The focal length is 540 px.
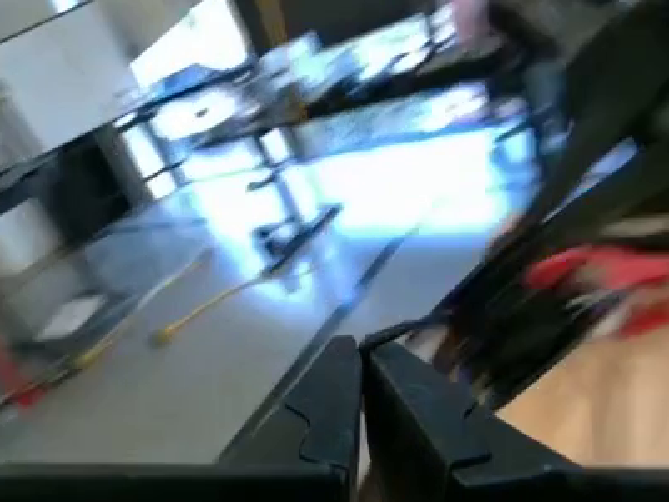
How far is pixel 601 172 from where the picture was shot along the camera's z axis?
0.605 feet

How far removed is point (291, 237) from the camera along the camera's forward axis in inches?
122.27

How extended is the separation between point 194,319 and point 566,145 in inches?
106.88

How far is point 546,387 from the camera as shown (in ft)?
1.643

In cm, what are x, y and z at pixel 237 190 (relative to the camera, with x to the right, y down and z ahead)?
(-77.2, -47.2, 425.4)

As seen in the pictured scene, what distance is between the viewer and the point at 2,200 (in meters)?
2.648

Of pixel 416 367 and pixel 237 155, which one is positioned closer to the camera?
pixel 416 367

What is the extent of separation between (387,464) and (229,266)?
3183 mm

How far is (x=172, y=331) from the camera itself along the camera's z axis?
2717 mm

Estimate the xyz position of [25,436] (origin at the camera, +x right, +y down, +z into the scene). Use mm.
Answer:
(-1403, 840, 2321)

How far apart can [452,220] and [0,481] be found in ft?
9.015

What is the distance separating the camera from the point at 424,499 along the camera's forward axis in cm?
6.6

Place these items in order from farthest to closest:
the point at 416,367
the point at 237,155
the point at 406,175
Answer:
the point at 237,155 → the point at 406,175 → the point at 416,367

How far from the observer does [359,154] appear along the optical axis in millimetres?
3996

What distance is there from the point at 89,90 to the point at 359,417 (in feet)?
14.225

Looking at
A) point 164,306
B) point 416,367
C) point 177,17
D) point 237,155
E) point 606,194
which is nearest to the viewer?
point 416,367

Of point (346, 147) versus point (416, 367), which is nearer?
point (416, 367)

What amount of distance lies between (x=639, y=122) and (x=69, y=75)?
4255 millimetres

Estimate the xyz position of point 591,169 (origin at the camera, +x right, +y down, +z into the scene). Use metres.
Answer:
(0.085, -0.027, 0.184)

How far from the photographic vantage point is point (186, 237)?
152.99 inches

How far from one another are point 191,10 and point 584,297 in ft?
12.419

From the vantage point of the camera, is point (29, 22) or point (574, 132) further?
point (29, 22)

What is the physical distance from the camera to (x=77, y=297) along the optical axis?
3.243m
